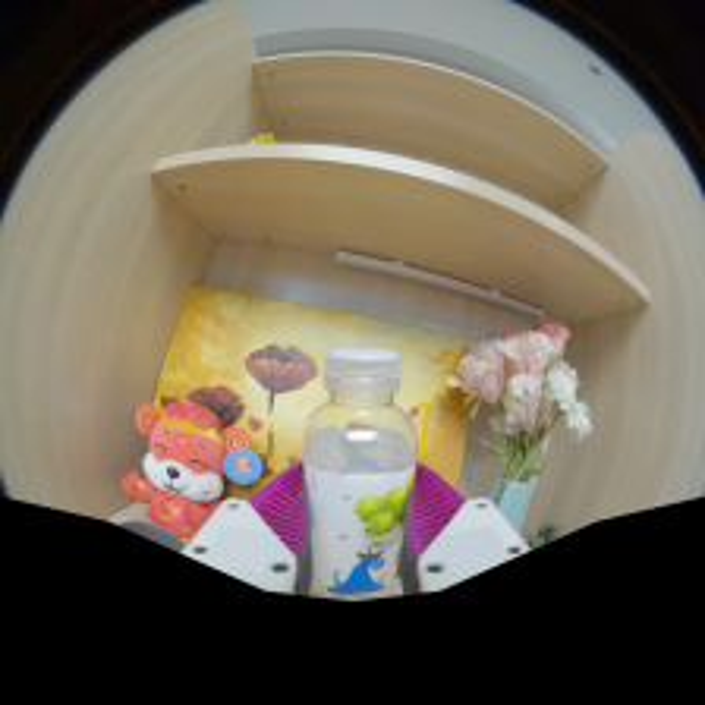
Is the spot at column 552, row 388 at less than 53cm from the camera? (Y/N) -> Y
How much greater is the camera distance to the spot at column 347, row 306 than to the spot at column 492, row 193? Reply in plain English. -> 24.3cm more distance.
What's the depth of the spot at column 243, row 417 in this frame? Reply in plain English. -> Looks like 36.7cm.
What's the range from the camera to the spot at column 417, row 259? Reply in plain English. -> The camera is 40.8cm from the spot at column 417, row 259.
Give me the depth of the spot at column 511, row 162. Reply in plain English. -> Depth: 41.5cm.
depth of the spot at column 180, row 313
Reply in plain English. -> The depth is 40.9cm.
